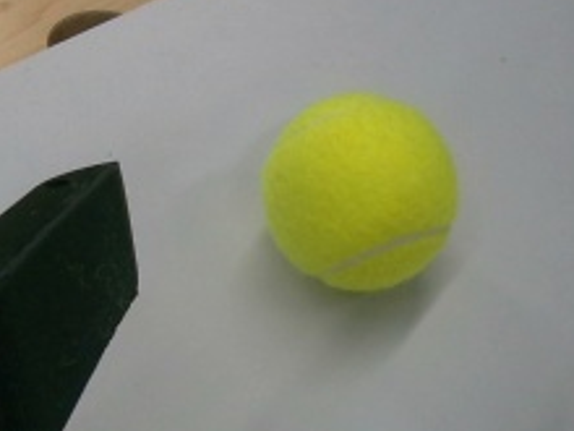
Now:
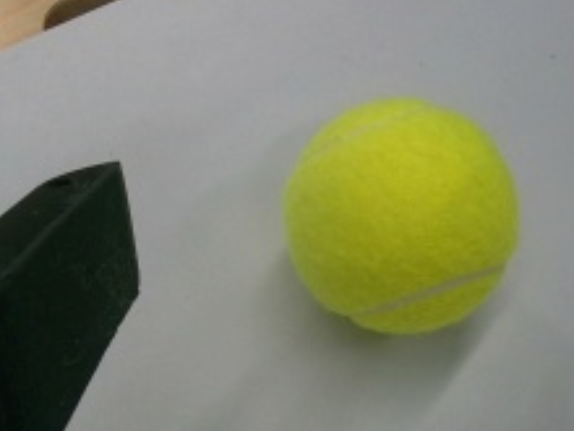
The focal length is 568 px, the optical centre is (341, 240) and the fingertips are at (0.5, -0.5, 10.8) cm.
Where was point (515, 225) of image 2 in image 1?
[454, 195]
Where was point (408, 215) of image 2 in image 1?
[360, 184]
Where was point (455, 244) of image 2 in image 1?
[400, 207]
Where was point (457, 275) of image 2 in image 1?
[404, 233]
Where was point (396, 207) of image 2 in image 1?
[350, 178]
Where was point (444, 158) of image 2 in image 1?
[390, 137]
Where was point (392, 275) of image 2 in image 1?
[351, 235]
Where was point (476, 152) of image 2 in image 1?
[417, 134]
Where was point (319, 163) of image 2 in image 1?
[289, 146]
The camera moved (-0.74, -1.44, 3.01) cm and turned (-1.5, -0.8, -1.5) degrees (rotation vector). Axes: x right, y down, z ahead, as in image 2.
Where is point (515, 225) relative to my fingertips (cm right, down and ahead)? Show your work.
Match in image 1: (454, 195)
Lens distortion: small
Corrected for the turn = (454, 195) rotated by (1.5, 0.8, 1.5) degrees = (464, 183)
Disparity in x = 464 - 515 = -51 px
Pixels from centre = 464 - 341 = 123 px
Depth = (focal length × move right - pixels from centre × move ahead) / disparity = (568 × (-0.74) - 123 × 3.01) / (-51) = (-420.32 - 370.23) / (-51) = -790.55 / (-51) = 15.5 cm
Right of the camera = (x - centre x) × depth / focal length = (515 - 341) × 15.5 / 568 = 4.7 cm
Down from the camera = (y - centre y) × depth / focal length = (225 - 240) × 15.5 / 568 = -0.4 cm
Offset = (right, down, depth) - fingertips = (4.7, -0.4, 15.5) - (0.5, -0.5, 10.8) = (4.2, 0.1, 4.7) cm
Between the fingers? no
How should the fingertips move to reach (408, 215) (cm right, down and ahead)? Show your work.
Match in image 1: (360, 184)
Lens distortion: small
Corrected for the turn = (360, 184) rotated by (1.5, 0.8, 1.5) degrees = (370, 170)
Disparity in y = 170 - 215 = -45 px
Pixels from centre = 170 - 240 = -70 px
Depth = (focal length × move down - pixels from centre × move ahead) / disparity = (568 × (-1.44) - (-70) × 3.01) / (-45) = (-817.92 - (-210.7)) / (-45) = -607.22 / (-45) = 13.5 cm
Right of the camera = (x - centre x) × depth / focal length = (408 - 341) × 13.5 / 568 = 1.6 cm
Down from the camera = (y - centre y) × depth / focal length = (215 - 240) × 13.5 / 568 = -0.6 cm
Offset = (right, down, depth) - fingertips = (1.6, -0.6, 13.5) - (0.5, -0.5, 10.8) = (1.1, -0.1, 2.7) cm
Between the fingers? no
